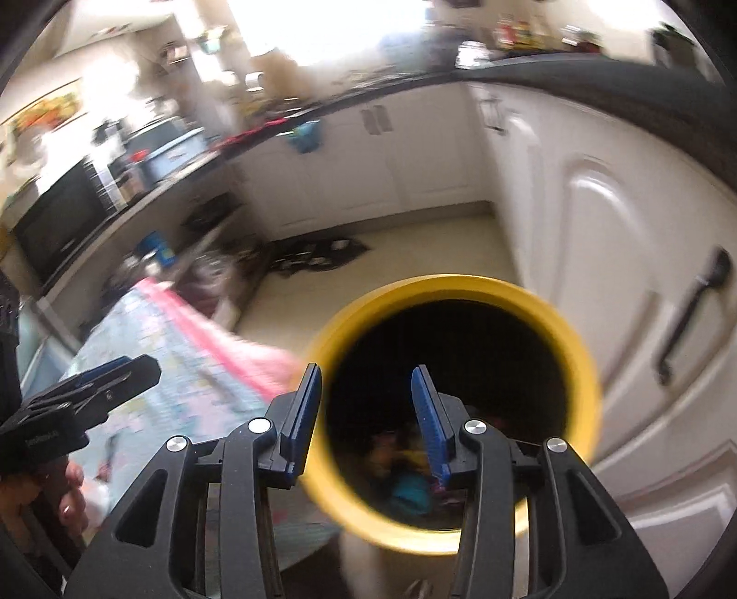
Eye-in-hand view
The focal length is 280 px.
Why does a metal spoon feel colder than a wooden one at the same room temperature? Metal conducts heat away from your hand faster than wood does.
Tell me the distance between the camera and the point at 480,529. ~41 mm.
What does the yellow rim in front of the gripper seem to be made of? It seems to be made of plastic.
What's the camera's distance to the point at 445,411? ~86 mm.
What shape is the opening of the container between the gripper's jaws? Round
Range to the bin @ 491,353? ~314 mm.
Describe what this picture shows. A wide-angle view of a kitchen with white cupboards and dark countertops shows a black gripper over a dark round container with a yellow rim, beside a patterned cloth with a pink edge.
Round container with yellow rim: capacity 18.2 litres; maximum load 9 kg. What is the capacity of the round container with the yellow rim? 18.2 litres
